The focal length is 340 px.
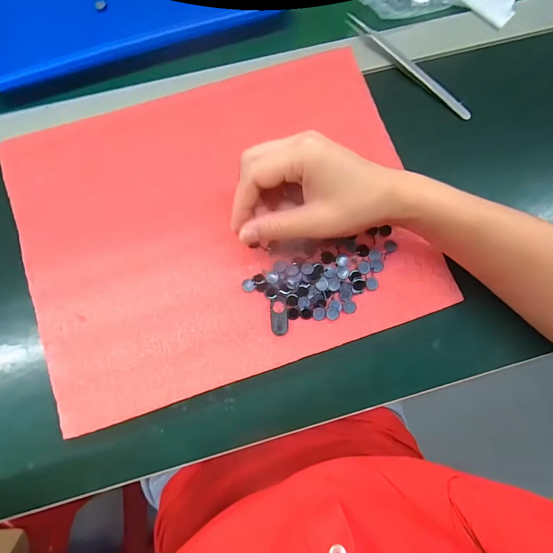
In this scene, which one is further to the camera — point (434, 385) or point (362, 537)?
point (434, 385)

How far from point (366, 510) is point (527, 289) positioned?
207mm

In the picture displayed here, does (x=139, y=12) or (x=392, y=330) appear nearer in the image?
(x=392, y=330)

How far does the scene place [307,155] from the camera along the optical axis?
21.6 cm

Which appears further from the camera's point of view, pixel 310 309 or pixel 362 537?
pixel 310 309

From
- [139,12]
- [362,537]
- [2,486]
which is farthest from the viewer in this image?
[139,12]

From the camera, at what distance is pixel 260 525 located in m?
0.234

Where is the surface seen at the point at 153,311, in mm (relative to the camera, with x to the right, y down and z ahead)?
(-102, 29, 278)

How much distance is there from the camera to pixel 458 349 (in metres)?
0.296

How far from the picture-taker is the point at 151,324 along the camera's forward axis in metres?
0.276

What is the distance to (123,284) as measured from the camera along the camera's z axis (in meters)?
0.281

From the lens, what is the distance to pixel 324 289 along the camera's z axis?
284 mm

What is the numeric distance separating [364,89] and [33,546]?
786 millimetres

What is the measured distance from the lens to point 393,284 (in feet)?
0.954

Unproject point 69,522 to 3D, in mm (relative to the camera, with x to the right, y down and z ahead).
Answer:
(-365, 434, 591)

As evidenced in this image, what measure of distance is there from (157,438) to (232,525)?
0.085m

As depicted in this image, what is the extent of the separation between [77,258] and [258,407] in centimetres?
19.7

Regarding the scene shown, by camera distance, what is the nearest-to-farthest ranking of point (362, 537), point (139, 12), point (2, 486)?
point (362, 537) → point (2, 486) → point (139, 12)

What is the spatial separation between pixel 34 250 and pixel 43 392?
0.387 feet

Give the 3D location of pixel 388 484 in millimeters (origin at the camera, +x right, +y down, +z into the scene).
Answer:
(76, 142, 231)

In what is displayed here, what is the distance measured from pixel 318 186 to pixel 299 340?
12.6cm

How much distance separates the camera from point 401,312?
0.284 m

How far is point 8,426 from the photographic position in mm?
268
